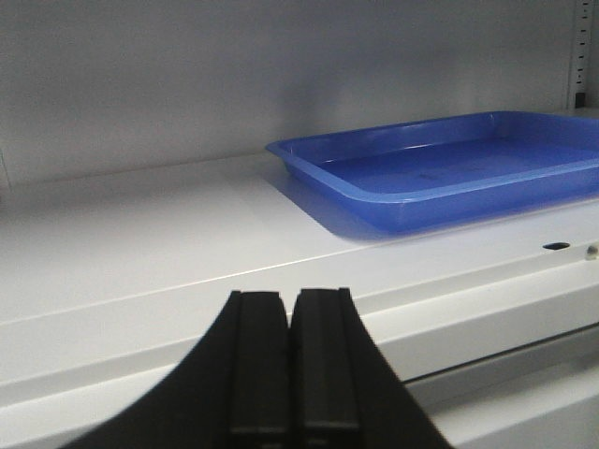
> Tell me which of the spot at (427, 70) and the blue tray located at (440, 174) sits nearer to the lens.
the blue tray located at (440, 174)
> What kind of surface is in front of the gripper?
A plain white shelf or counter.
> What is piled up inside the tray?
Nothing, the tray looks empty.
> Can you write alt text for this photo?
A black gripper points toward a white surface with a shallow blue tray on the right.
